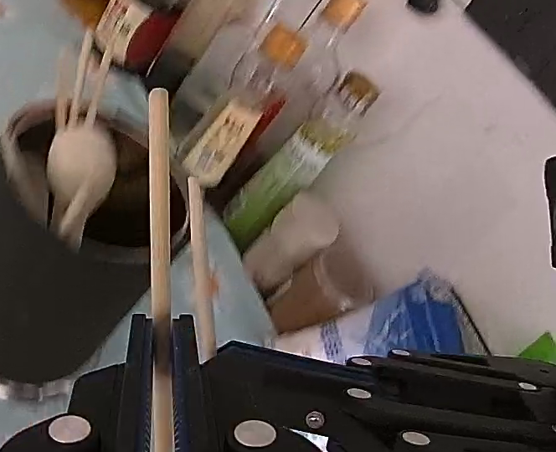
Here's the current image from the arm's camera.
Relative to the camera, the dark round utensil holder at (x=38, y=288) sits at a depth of 21.9 cm.
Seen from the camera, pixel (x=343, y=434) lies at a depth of 12.6 cm.
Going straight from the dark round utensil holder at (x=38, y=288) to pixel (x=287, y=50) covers 29.3 cm.
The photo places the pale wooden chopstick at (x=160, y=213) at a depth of 12.6 cm.
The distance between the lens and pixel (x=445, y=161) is 43.4 cm.
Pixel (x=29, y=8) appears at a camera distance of 57.9 cm.
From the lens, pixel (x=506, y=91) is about 39.0 cm away.
